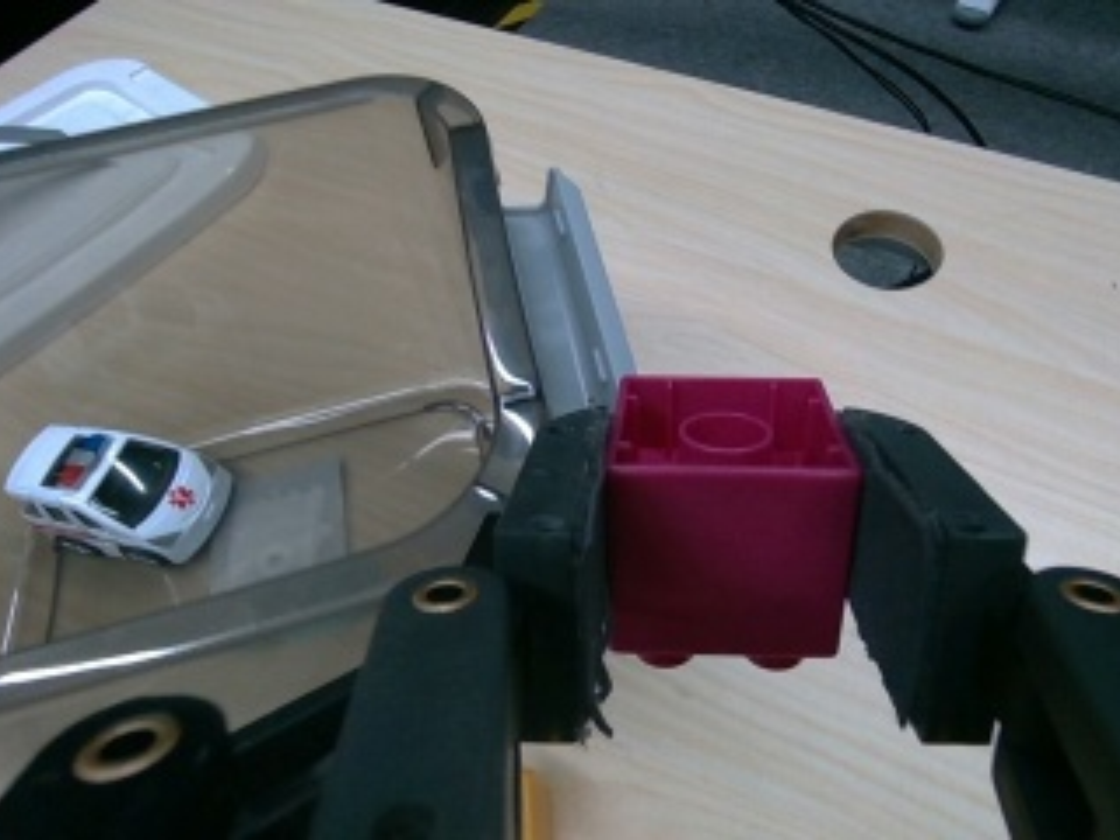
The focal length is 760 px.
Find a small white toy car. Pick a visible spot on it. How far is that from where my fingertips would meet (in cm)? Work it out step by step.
Where the fingertips would meet: at (720, 463), depth ≈ 11.2 cm
Small white toy car: at (124, 495), depth ≈ 26.3 cm
Forward = object depth − fingertip depth = 26.3 − 11.2 = 15.1 cm
Right of the fingertips ≈ -19.6 cm
Down from the fingertips ≈ 2.0 cm
Distance = √(forward² + right² + down²) = √(15.1² + (-19.6)² + 2.0²) = 24.8 cm
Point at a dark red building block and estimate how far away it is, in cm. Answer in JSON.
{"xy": [729, 463], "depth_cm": 9.5}
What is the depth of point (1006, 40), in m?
1.454
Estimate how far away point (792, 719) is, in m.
0.244
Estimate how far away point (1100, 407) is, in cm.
29.7
